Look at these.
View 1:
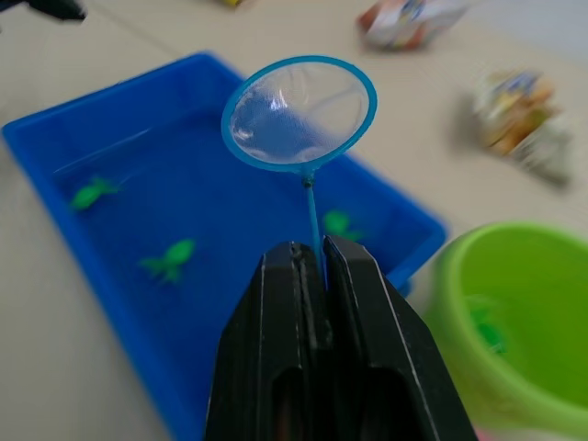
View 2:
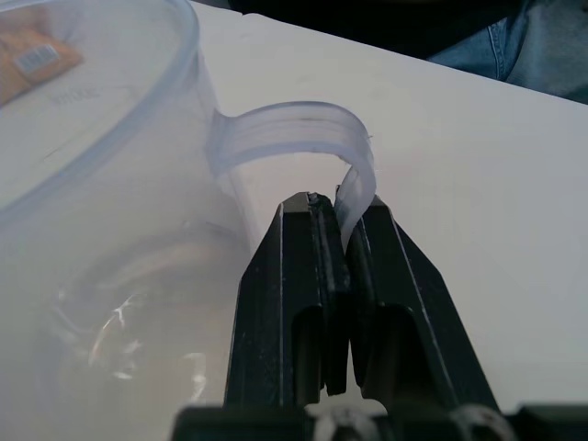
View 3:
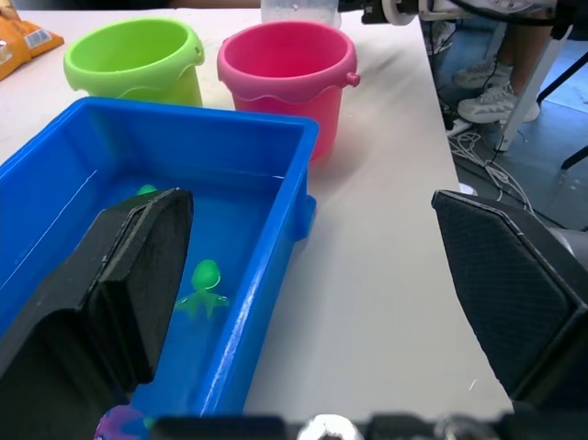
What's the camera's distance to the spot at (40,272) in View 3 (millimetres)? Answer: 264
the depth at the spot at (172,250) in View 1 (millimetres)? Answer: 276
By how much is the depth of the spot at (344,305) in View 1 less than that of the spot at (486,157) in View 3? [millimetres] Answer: 1246
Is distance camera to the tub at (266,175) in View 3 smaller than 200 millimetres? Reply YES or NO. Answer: NO.
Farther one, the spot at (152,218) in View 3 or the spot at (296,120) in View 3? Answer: spot at (296,120) in View 3
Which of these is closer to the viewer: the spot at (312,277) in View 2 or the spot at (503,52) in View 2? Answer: spot at (312,277) in View 2
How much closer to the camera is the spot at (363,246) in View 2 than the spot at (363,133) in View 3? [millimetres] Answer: 300
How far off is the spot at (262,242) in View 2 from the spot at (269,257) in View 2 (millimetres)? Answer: 5
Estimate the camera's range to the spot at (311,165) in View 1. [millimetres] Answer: 171
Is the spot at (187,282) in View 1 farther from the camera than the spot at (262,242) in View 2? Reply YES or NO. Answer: YES.
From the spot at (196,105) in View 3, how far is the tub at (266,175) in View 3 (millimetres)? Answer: 115
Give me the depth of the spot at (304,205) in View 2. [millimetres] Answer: 72
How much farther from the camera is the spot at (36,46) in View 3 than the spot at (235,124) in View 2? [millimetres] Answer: 442
